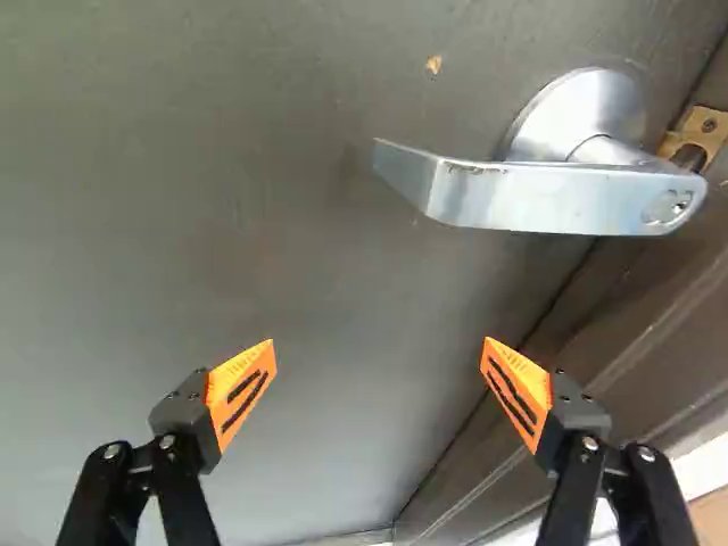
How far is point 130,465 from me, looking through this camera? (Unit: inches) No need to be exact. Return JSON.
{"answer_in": 4}
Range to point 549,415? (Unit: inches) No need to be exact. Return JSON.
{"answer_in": 4}
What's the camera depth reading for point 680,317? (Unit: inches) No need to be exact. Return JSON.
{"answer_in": 6}
